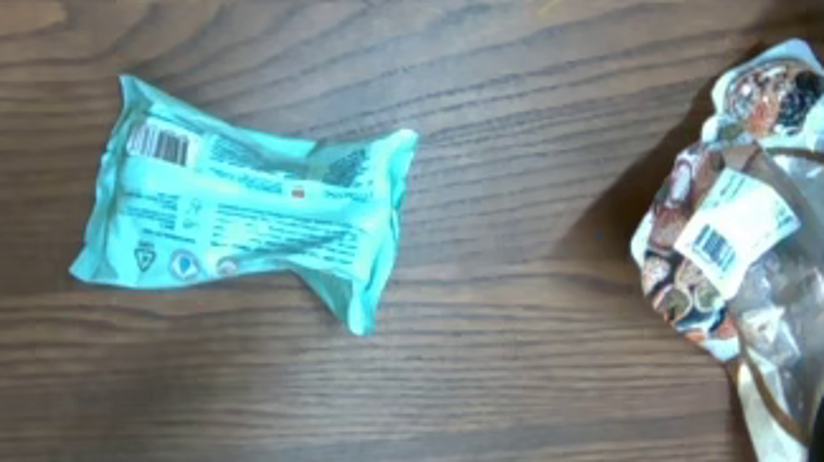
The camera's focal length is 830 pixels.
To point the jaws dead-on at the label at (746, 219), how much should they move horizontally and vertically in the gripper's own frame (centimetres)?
Right: 16.3 centimetres / down: 11.6 centimetres.
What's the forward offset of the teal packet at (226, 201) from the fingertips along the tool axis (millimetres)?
210 millimetres.
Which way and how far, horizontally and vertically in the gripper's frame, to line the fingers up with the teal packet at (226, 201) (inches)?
Left: 2.1 inches / down: 3.8 inches.
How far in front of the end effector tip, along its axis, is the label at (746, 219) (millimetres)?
226 millimetres.
